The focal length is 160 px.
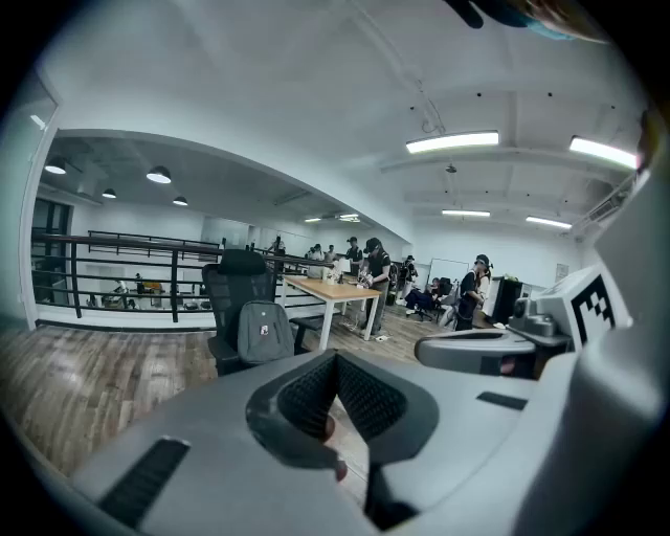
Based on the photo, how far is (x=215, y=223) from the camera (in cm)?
482.8

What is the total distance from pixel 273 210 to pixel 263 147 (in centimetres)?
471.2

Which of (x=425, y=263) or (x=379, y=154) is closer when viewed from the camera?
(x=379, y=154)

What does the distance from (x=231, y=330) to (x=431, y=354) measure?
1031 mm

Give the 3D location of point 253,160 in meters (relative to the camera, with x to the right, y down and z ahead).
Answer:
(-0.936, -1.288, 1.524)

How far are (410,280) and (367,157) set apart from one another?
3493mm

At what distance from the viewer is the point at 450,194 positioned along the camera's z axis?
3.376m

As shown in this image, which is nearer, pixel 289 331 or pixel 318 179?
pixel 289 331

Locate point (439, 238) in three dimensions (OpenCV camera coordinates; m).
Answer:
(3.408, -1.035, 4.507)

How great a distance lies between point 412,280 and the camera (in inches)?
176.83

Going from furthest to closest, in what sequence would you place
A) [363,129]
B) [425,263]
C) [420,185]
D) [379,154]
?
1. [425,263]
2. [420,185]
3. [379,154]
4. [363,129]

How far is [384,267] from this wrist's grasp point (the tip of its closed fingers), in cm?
209.5

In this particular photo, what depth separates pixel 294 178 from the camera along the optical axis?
194.1 centimetres

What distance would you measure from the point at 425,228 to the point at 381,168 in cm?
277.9

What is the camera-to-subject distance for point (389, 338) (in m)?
2.237

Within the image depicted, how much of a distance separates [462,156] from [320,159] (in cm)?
247.7

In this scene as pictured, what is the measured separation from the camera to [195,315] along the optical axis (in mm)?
1552

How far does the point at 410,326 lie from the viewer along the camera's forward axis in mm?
2860

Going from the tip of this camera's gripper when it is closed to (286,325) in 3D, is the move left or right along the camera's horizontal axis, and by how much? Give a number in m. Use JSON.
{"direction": "left", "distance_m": 0.306}

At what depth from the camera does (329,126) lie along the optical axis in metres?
2.111

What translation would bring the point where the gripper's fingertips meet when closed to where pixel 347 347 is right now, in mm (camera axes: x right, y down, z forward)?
(162, 923, 1771)

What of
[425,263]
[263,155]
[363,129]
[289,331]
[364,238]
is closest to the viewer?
[289,331]

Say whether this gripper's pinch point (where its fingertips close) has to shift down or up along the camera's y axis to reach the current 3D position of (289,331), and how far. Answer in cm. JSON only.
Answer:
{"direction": "down", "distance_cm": 32.5}

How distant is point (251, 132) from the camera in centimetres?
141.6

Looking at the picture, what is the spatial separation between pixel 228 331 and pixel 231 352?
324 millimetres

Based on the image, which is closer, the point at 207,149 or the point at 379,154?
the point at 207,149

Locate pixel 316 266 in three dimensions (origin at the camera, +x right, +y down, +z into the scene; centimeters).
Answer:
(-24.7, -5.3, 228.6)
